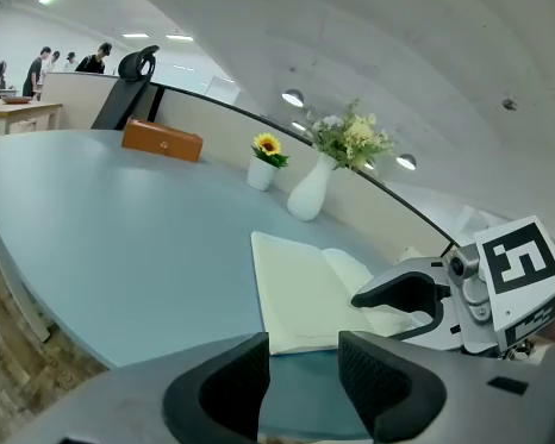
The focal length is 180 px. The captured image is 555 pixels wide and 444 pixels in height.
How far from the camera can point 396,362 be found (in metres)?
0.048

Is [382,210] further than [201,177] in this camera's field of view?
Yes

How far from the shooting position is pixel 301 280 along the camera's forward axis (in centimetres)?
23.5

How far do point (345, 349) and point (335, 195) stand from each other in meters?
0.779

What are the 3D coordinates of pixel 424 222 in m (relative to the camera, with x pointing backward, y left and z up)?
(-0.772, -0.772, 0.021)

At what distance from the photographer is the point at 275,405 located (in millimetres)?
88

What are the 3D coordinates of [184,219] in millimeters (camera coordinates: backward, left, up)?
(-256, 138, 6)

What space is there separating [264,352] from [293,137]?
2.655ft

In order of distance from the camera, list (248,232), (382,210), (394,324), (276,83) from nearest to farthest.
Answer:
1. (394,324)
2. (248,232)
3. (382,210)
4. (276,83)

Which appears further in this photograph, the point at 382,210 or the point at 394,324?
the point at 382,210

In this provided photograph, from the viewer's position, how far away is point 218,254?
222 mm

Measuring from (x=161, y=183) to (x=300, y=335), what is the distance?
355 mm

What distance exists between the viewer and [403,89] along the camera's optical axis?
286.9cm

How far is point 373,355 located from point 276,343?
9.9 centimetres

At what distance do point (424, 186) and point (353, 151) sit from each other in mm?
4654

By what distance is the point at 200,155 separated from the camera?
724 mm

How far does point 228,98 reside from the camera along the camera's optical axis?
4.374m

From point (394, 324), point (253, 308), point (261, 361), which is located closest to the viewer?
point (261, 361)

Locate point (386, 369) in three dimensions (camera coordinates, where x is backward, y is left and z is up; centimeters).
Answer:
(-4.9, -4.2, -5.8)

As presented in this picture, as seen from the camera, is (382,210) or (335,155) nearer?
(335,155)

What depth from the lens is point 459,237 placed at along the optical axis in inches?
118.26

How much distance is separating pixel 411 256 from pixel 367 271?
1.608 feet

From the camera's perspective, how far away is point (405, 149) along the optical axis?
11.895ft
